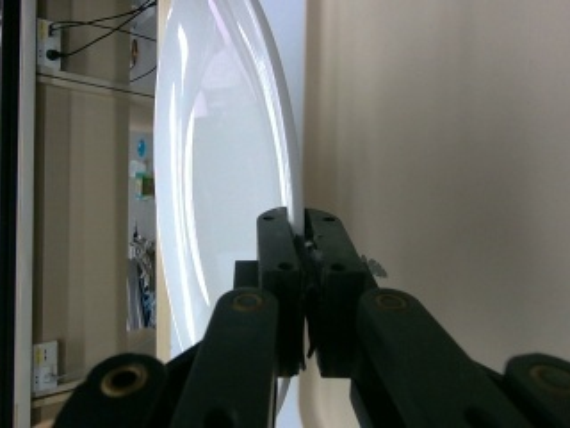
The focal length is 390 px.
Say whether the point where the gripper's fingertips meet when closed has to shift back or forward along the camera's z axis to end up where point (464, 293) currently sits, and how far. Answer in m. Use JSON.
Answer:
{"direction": "forward", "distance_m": 0.071}

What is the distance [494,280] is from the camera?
17.6 cm

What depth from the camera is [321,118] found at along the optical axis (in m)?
0.259

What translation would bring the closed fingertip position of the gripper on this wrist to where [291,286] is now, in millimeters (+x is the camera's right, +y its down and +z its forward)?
(-2, 8, -31)

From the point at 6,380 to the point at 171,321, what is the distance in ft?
2.551

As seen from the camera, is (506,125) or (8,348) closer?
(506,125)

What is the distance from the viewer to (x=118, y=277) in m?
1.543

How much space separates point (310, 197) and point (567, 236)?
5.69 inches

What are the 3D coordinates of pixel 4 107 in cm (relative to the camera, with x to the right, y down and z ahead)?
(-73.6, -27.8, 96.7)

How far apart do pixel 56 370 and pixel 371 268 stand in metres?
1.556

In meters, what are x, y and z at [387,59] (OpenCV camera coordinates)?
(0.058, -0.087, 0.222)

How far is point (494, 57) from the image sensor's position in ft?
0.584

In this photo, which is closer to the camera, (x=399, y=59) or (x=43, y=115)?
(x=399, y=59)

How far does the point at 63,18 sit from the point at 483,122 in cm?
168.9

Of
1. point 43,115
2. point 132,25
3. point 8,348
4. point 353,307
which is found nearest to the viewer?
point 353,307

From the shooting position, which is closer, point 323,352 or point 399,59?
point 323,352

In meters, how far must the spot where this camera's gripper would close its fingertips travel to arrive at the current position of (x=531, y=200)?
0.112

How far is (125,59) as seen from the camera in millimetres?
1567

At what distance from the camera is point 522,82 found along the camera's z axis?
169 millimetres

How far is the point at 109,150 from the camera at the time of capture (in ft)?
5.030

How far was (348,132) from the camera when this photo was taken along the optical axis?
242 mm

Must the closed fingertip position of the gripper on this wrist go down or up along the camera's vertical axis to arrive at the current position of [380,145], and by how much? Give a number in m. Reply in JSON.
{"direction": "up", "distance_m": 0.047}

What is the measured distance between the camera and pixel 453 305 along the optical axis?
189 mm

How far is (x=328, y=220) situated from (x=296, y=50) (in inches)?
7.78

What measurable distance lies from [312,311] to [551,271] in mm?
123

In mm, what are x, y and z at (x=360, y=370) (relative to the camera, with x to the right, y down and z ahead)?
(14, 30, 75)

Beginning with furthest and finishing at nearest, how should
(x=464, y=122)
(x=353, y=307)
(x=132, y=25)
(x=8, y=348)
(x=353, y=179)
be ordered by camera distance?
(x=132, y=25)
(x=8, y=348)
(x=353, y=179)
(x=464, y=122)
(x=353, y=307)
